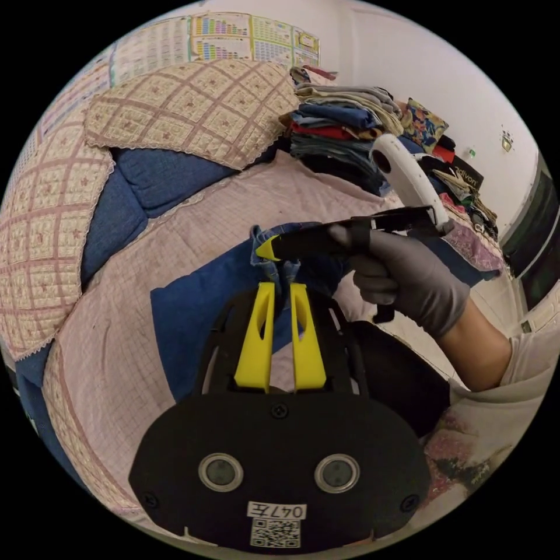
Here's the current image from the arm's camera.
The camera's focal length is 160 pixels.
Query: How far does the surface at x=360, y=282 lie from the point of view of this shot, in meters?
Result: The camera is 0.148m from the surface at x=360, y=282.
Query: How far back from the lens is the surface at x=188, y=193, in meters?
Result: About 0.527m from the camera.
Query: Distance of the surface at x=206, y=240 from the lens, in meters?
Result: It's roughly 0.416m from the lens.
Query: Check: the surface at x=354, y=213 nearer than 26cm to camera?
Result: Nope
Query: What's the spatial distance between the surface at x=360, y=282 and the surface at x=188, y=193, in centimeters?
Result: Roughly 68.6cm in a straight line.
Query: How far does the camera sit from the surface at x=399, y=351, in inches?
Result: 10.6in or so.
